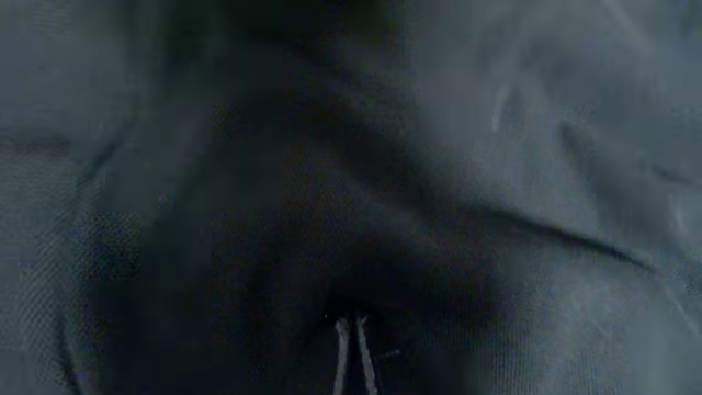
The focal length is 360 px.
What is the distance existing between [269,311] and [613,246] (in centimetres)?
11.6

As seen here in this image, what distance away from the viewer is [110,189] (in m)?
0.103

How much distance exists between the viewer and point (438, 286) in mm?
108

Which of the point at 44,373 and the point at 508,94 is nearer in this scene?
the point at 44,373

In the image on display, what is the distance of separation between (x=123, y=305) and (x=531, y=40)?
0.159 metres

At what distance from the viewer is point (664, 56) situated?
133 millimetres

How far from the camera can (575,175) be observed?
12.4cm

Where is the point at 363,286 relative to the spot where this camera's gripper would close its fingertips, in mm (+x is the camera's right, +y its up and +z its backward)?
(4, 7, -10)

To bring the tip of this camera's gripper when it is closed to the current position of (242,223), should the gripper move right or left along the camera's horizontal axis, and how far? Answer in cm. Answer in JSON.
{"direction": "left", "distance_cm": 3.2}

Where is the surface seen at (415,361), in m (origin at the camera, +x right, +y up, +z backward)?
(0.018, -0.048, -0.103)

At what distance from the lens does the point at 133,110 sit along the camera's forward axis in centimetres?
10.7

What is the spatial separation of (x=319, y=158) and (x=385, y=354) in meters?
0.064

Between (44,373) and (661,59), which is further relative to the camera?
(661,59)

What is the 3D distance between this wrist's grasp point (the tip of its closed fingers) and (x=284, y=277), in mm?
23

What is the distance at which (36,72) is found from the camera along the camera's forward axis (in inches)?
4.09

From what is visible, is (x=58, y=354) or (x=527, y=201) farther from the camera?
(x=527, y=201)

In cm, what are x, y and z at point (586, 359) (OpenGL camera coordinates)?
(7.4, -5.2, -11.2)

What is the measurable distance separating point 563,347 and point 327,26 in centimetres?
12.8

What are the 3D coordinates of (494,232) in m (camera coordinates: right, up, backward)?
(0.045, -0.011, -0.114)

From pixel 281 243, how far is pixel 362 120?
4.6cm

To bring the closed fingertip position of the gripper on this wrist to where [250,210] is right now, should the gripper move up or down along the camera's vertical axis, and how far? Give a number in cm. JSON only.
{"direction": "up", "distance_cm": 3.0}

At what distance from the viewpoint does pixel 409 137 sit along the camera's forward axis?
0.115 meters

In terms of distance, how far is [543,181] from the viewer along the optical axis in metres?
0.121

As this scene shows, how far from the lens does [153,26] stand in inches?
4.34

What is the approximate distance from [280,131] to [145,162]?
41mm
